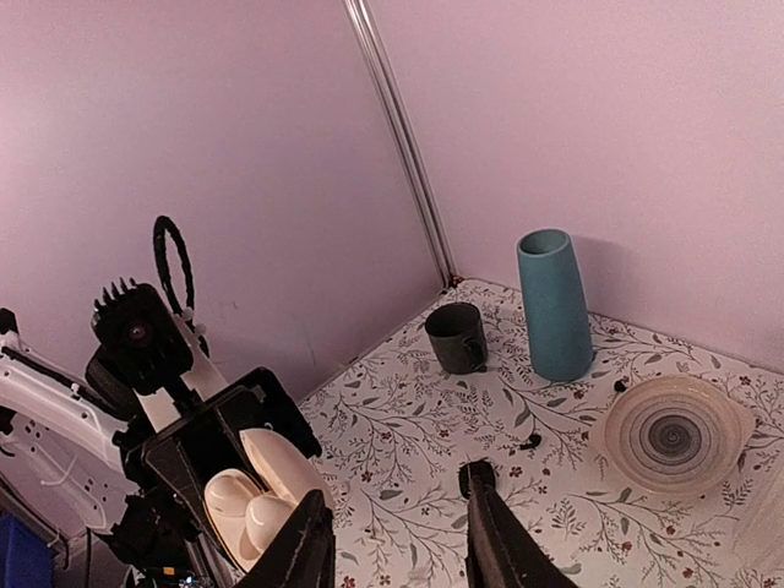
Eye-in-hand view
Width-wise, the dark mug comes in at 0.081 meters.
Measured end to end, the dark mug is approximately 0.118 meters.
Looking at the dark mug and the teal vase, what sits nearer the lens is the teal vase.
